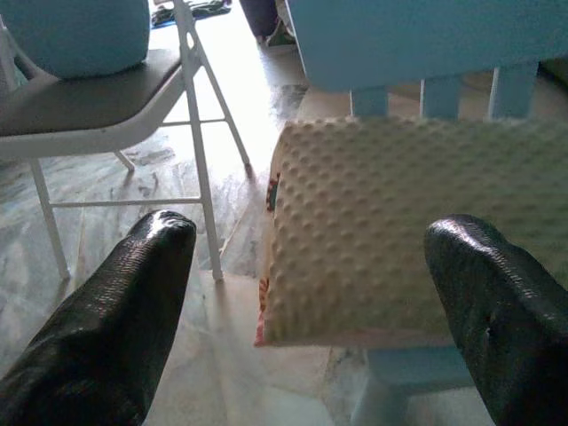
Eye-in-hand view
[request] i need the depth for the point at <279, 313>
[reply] I'd say 34.2 centimetres.
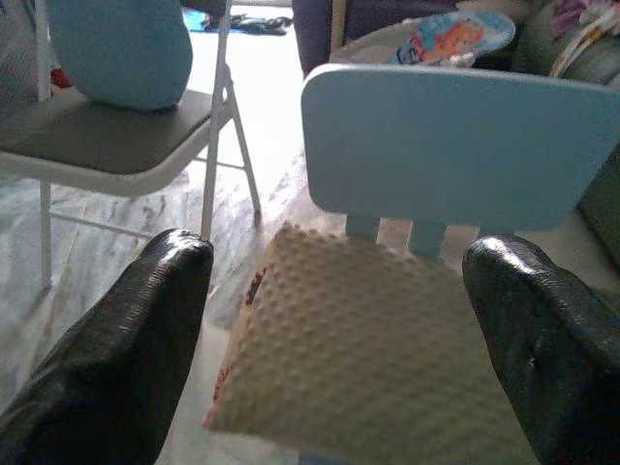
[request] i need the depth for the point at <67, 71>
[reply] I'd say 79.9 centimetres.
